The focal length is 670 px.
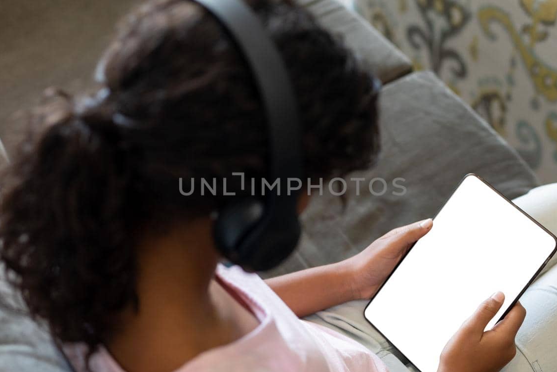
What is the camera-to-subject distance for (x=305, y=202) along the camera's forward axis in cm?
57

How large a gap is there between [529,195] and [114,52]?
26.8 inches

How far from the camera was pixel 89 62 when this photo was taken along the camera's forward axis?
4.43 ft

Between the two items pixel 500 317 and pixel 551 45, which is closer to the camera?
pixel 500 317

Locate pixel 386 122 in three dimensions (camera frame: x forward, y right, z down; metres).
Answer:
(1.18, 0.19, -0.11)

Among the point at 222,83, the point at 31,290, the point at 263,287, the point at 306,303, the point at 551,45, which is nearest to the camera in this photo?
the point at 222,83

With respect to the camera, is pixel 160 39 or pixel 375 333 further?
pixel 375 333

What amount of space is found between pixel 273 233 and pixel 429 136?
694 mm

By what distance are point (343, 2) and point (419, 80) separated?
0.98m

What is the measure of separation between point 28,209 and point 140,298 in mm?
115

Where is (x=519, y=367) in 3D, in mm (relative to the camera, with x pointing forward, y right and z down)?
(775, 281, 212)

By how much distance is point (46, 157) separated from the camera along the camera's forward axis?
1.65ft

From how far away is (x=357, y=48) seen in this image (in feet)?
4.29

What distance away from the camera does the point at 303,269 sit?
3.17ft

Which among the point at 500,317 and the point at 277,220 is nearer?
the point at 277,220

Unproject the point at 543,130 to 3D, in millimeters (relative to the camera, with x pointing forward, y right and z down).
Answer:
(1451, 581, -122)

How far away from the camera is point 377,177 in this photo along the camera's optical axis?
111 cm

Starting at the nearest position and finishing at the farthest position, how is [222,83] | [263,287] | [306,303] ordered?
[222,83] < [263,287] < [306,303]

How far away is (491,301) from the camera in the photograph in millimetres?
752

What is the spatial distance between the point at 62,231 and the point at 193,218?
0.10 metres

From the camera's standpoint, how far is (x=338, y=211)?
1.09 meters

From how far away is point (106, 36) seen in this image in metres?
1.39

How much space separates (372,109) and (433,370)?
0.40 meters
